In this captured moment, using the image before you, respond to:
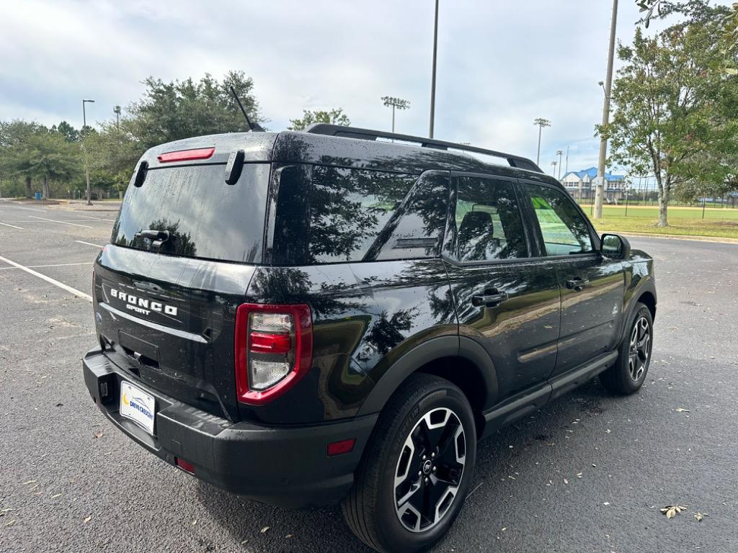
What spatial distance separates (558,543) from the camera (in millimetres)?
2320

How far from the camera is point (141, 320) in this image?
2252 millimetres

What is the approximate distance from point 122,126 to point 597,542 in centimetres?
3696

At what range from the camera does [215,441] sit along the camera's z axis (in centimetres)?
185

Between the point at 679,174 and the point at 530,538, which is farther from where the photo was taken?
the point at 679,174

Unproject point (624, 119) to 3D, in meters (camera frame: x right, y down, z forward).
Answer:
(12.03, -7.41, 23.19)

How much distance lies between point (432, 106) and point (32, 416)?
61.4ft

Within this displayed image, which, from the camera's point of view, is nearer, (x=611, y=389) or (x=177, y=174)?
(x=177, y=174)

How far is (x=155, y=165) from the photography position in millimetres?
2562

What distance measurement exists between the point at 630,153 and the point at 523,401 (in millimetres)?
25009

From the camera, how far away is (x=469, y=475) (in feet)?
8.14

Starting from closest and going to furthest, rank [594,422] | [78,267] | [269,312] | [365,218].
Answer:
[269,312]
[365,218]
[594,422]
[78,267]

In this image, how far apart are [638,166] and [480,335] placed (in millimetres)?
26047

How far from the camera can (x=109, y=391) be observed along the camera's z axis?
8.13ft

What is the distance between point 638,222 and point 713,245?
40.7 ft

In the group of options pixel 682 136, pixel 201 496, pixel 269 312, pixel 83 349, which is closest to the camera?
pixel 269 312

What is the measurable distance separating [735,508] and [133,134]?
1434 inches

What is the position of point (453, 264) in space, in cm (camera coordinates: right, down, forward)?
(42, -6, 245)

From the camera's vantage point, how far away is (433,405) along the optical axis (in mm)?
2229

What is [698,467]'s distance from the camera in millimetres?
2998

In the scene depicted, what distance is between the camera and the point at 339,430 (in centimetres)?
191

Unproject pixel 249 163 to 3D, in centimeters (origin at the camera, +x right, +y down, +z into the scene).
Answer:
(-48, -46, 200)

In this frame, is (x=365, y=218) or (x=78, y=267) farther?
(x=78, y=267)
